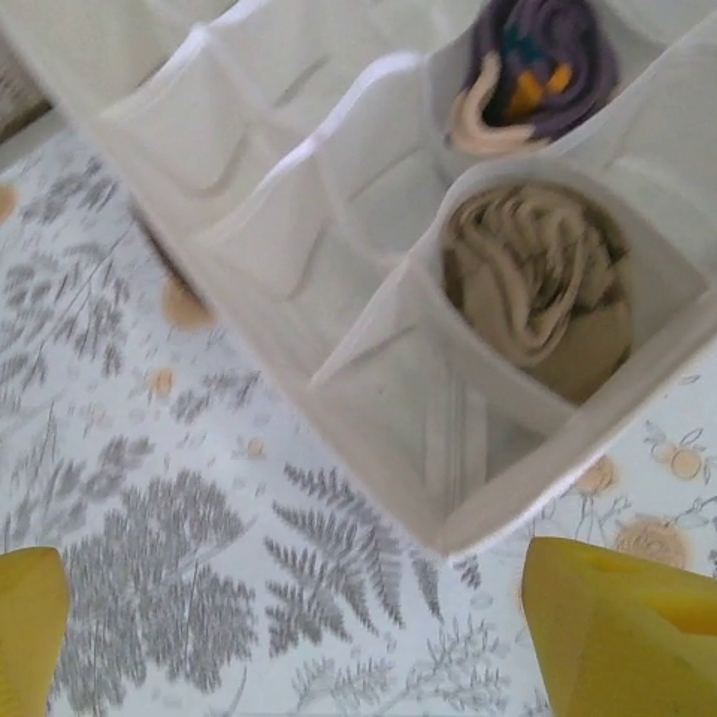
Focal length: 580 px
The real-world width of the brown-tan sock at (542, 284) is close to 8 cm.
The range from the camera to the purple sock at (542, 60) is 21 cm.
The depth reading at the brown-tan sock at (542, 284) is 20 cm.
